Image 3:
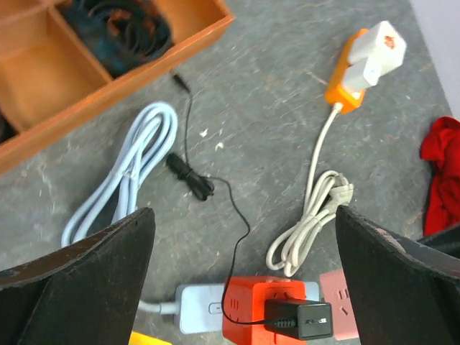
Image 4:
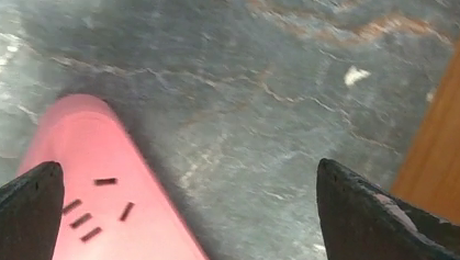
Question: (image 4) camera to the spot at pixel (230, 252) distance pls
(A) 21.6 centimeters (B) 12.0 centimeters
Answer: (A) 21.6 centimeters

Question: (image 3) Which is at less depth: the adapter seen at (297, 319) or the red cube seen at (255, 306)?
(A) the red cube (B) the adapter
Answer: (B) the adapter

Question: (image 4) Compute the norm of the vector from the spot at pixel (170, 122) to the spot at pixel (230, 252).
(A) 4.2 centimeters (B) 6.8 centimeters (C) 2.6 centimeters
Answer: (B) 6.8 centimeters

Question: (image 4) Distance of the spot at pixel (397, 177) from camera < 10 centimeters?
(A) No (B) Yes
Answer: (A) No

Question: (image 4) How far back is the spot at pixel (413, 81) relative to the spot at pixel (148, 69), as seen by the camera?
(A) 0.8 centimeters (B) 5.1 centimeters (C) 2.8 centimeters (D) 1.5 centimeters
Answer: (C) 2.8 centimeters

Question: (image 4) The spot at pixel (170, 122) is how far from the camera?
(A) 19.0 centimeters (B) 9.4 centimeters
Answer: (A) 19.0 centimeters

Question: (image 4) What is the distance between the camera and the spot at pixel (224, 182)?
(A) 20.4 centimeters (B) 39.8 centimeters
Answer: (A) 20.4 centimeters

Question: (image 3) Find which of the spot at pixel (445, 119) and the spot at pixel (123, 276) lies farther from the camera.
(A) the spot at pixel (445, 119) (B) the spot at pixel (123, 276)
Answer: (A) the spot at pixel (445, 119)

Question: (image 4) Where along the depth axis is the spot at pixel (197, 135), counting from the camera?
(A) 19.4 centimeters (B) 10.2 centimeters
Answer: (A) 19.4 centimeters

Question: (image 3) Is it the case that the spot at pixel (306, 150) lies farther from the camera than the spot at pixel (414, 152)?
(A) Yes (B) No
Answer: (B) No

